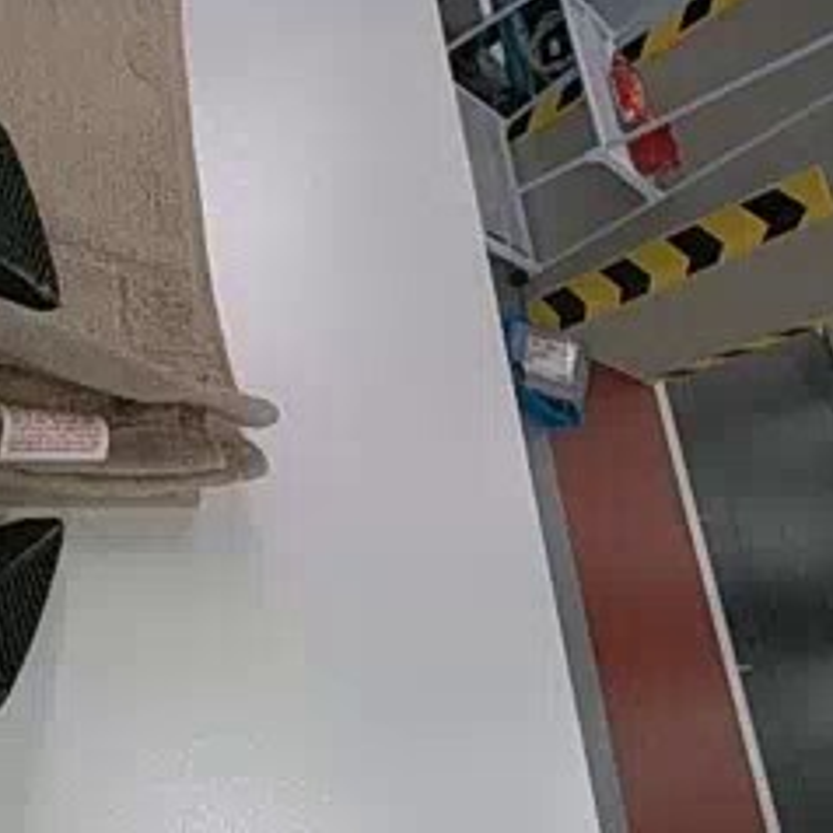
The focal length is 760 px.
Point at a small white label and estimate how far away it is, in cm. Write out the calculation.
Pixel: (43, 439)
Edges: (1, 434), (106, 434)
Size in pixels = 106 - 1 = 105 px
Actual size ≈ 2.9 cm
Depth = focal length * actual size / size in pixels = 760 * 2.9 / 105 = 21.0 cm
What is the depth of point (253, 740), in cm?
23.3
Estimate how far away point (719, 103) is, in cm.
191.3
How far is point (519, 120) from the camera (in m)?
2.366
